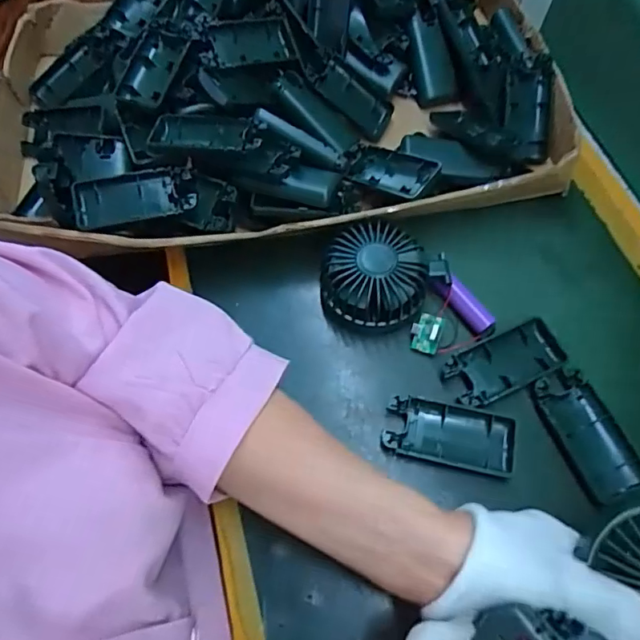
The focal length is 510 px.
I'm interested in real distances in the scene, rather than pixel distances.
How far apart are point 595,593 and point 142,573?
0.230 metres

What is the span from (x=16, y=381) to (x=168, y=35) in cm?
36.7

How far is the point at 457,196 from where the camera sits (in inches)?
16.79

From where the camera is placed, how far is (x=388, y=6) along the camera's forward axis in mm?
508

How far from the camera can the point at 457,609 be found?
10.45 inches

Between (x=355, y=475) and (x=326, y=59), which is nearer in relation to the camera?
(x=355, y=475)

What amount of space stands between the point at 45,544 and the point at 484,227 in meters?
0.417

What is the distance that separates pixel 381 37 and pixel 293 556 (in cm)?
48.3

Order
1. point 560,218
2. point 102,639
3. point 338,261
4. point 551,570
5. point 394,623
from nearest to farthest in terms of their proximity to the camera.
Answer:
point 102,639
point 551,570
point 394,623
point 338,261
point 560,218

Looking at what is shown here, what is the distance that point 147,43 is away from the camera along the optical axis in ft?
1.557

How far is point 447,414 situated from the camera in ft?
1.254

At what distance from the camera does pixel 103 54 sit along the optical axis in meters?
0.528

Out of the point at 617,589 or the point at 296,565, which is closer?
the point at 617,589

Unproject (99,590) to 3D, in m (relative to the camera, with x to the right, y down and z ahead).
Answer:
(-0.100, 0.122, 0.232)

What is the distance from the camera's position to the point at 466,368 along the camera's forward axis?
1.327 ft

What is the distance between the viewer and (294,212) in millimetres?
435

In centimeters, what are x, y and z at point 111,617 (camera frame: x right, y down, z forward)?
(-9.4, 13.5, 23.2)

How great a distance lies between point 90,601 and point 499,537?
0.201 meters

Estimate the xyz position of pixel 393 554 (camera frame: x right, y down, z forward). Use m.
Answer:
(0.040, 0.127, 0.278)

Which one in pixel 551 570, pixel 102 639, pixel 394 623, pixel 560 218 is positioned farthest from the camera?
pixel 560 218

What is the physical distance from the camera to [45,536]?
22.1 cm

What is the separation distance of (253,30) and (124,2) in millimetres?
155

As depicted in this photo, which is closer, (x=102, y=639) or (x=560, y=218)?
(x=102, y=639)
